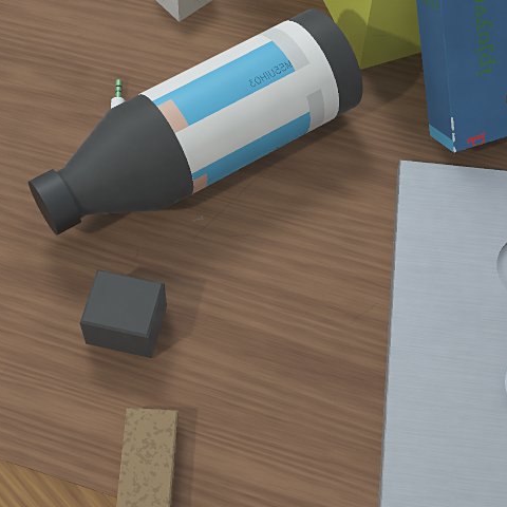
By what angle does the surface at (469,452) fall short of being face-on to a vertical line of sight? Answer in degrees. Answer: About 0 degrees.
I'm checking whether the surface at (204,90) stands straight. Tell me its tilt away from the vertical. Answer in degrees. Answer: About 90 degrees.
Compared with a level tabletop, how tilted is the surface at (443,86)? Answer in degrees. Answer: About 89 degrees.
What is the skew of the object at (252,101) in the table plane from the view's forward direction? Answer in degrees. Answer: About 54 degrees.
